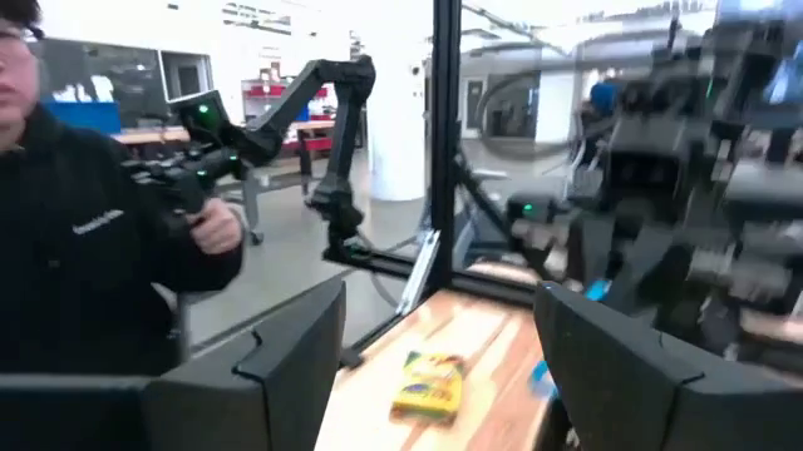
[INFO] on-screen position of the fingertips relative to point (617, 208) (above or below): below
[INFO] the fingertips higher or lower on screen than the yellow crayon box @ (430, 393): higher
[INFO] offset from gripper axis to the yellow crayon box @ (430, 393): right 0.022 m and down 0.279 m
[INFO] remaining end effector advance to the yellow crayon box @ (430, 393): 0.262 m
